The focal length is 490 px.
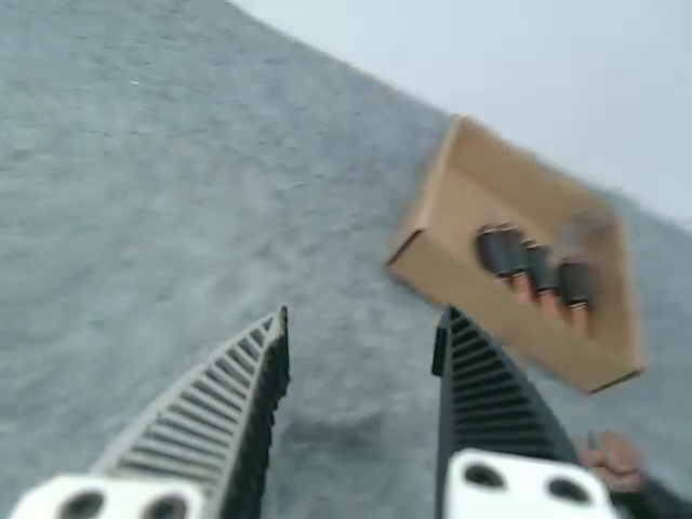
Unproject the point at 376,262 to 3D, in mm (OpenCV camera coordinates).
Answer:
(19, -1, 284)

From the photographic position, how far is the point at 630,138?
19.49 inches

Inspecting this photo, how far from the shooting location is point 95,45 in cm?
27.8

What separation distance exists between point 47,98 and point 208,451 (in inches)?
9.30

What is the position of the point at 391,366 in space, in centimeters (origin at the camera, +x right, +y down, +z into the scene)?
(2.4, 5.2, 24.5)

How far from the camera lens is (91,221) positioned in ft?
0.717

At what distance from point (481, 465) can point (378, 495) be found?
5.52 inches

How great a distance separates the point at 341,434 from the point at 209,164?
0.503ft

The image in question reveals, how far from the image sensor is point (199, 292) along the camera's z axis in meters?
0.218

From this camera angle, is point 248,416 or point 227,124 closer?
point 248,416

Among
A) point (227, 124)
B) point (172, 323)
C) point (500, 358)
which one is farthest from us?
point (227, 124)

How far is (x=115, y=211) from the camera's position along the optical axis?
22.5 cm

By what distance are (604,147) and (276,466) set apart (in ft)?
1.562

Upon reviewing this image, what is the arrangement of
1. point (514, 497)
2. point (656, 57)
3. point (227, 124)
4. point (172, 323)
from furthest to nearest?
1. point (656, 57)
2. point (227, 124)
3. point (172, 323)
4. point (514, 497)

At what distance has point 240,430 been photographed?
0.088m

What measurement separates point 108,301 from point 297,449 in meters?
0.098

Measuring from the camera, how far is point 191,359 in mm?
200

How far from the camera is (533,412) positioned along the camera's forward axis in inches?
3.42

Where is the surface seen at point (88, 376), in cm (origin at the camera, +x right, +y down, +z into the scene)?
(-9.6, 4.3, 18.3)

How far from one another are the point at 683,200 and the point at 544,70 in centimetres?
24.5

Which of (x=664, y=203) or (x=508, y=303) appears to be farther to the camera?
(x=664, y=203)

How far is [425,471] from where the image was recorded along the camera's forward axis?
0.215 meters

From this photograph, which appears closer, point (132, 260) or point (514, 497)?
point (514, 497)
